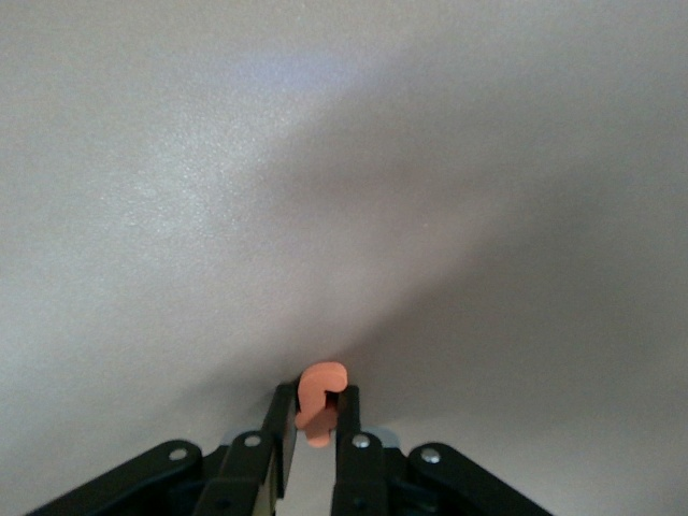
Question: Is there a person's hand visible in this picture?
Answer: No, there isn't.

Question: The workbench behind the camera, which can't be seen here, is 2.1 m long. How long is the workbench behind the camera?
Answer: The workbench behind the camera is 2.1 m long.

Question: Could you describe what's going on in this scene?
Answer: A black two-fingered gripper is holding a small, curvy orange piece between its fingertips. Behind it is a plain, greyish-beige surface with a bright sheen on the left and soft shadows spreading to the right.

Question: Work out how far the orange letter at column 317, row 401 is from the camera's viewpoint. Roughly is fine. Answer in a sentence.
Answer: The camera is 0.16 m from the orange letter at column 317, row 401.

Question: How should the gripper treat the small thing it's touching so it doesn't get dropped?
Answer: Keep a steady, gentle grip.

